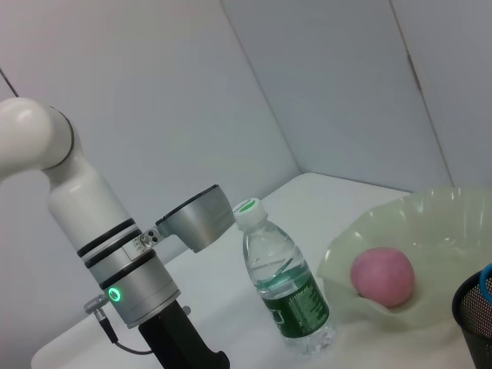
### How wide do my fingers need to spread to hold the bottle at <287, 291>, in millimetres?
58 mm

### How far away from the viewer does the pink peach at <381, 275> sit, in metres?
0.540 m

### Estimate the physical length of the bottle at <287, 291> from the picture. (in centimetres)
18.1 cm

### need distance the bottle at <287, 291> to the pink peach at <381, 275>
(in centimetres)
9.9 cm

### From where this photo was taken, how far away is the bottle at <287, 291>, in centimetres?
52.8 cm

